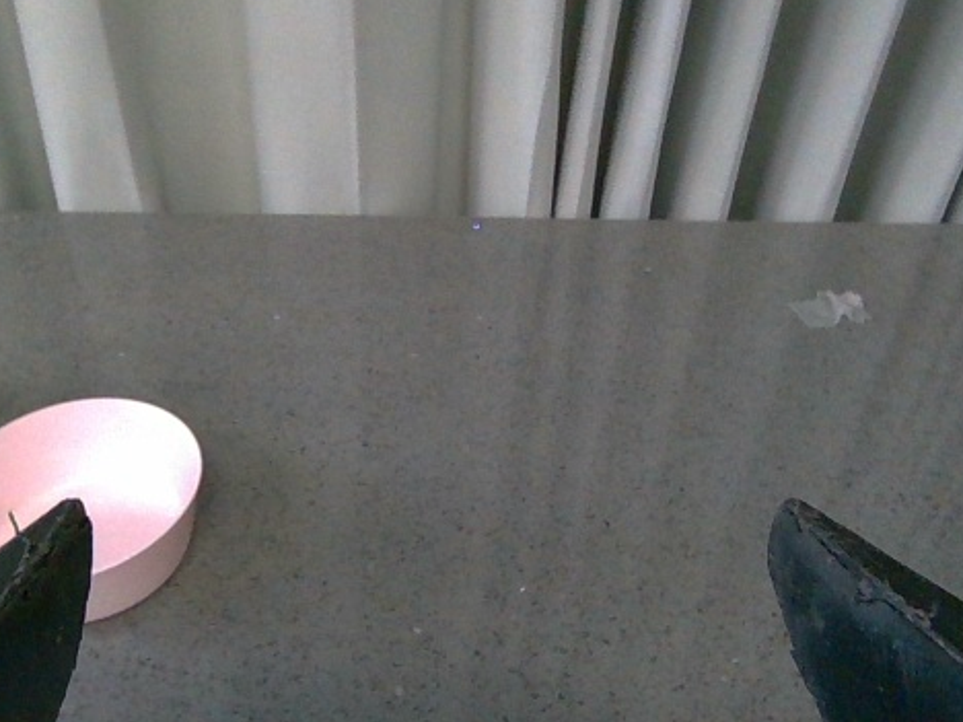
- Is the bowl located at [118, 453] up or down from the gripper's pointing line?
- Down.
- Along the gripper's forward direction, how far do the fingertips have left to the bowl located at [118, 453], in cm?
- Around 27.1 centimetres.
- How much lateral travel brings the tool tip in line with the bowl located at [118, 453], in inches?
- 5.5 inches to the left.
